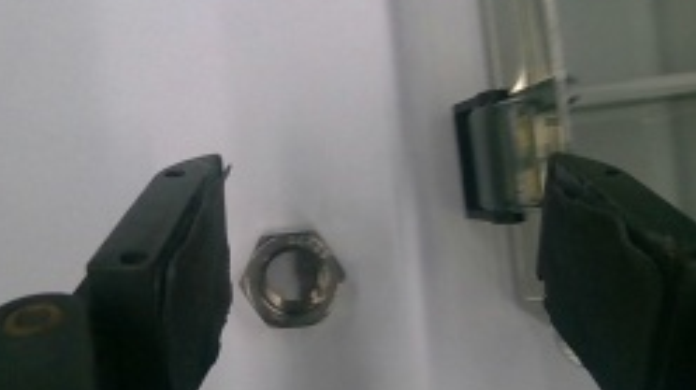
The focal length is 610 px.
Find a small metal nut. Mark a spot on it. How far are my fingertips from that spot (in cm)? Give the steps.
Where the fingertips would meet: at (378, 195), depth: about 11.2 cm
Small metal nut: at (298, 307), depth: about 13.5 cm
Ahead = object depth - fingertip depth = 13.5 - 11.2 = 2.3 cm
Right of the fingertips: about -1.6 cm
Down from the fingertips: about 2.6 cm
Distance = sqrt(ahead^2 + right^2 + down^2) = sqrt(2.3^2 + (-1.6)^2 + 2.6^2) = 3.8 cm
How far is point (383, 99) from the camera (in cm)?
14.7
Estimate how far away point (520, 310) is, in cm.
14.9
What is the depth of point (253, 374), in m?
0.145
